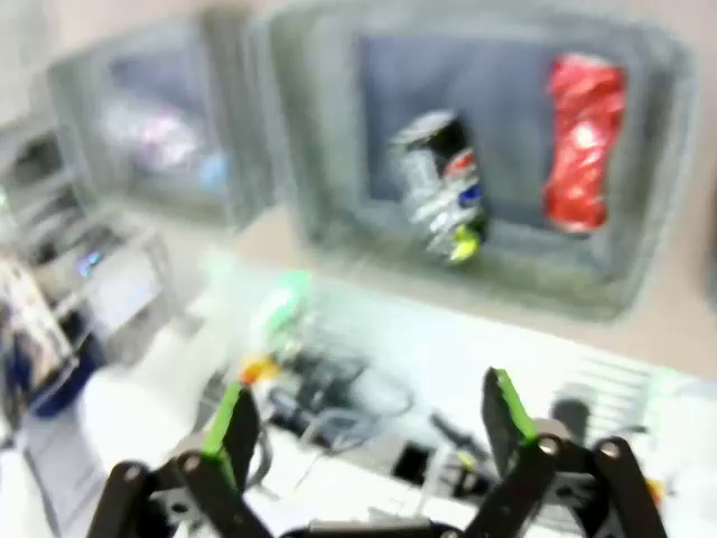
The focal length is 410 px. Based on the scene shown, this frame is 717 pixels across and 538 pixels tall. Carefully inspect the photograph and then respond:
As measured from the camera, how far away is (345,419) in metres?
0.89

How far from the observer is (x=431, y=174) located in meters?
0.30

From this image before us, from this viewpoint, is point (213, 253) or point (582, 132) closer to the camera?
point (582, 132)

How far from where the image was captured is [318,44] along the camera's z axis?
0.29 metres

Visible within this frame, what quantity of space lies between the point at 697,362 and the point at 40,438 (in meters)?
4.25

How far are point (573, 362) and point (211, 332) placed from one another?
563mm

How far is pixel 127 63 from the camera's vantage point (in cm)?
39.7

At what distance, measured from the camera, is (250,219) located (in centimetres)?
38.1

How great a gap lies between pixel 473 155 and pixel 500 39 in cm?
9.6

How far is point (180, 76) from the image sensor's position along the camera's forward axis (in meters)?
0.38

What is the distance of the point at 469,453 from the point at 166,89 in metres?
0.80

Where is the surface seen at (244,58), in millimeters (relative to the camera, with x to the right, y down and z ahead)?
(-96, -192, 312)

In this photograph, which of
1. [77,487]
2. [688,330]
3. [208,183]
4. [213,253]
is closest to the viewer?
[688,330]

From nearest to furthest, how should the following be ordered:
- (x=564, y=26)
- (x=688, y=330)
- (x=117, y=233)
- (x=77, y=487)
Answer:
(x=564, y=26) → (x=688, y=330) → (x=117, y=233) → (x=77, y=487)

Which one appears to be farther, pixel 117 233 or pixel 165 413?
pixel 117 233

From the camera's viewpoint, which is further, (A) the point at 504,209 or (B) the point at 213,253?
(B) the point at 213,253

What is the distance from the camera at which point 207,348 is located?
1.956 ft

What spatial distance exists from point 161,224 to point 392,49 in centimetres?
31.1

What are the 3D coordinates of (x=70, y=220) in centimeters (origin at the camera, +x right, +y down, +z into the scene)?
(-144.3, -30.2, 170.8)

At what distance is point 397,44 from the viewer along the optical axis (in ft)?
0.92

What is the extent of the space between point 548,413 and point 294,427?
60.0 cm

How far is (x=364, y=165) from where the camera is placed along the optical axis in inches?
14.26

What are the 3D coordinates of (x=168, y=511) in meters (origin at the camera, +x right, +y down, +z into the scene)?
(-0.048, 0.059, 0.086)
